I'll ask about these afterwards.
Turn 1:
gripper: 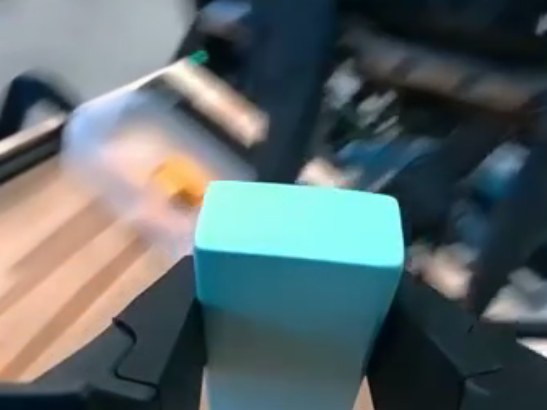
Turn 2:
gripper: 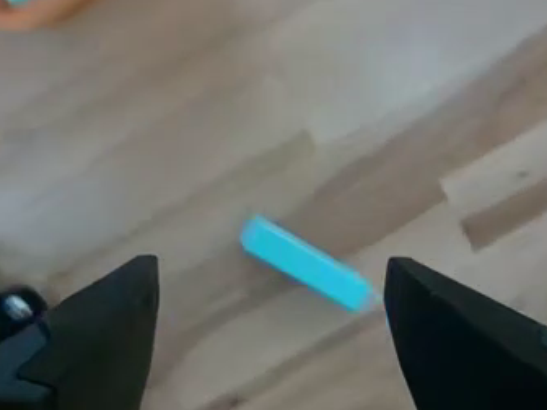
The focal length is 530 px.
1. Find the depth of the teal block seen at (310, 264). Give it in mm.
242 millimeters
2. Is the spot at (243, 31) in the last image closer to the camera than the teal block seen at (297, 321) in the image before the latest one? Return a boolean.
false
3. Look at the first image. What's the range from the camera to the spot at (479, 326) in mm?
79 millimeters
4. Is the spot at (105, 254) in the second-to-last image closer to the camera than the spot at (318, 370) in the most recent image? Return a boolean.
false
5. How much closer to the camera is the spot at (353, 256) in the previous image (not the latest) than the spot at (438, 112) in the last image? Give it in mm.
197 millimeters
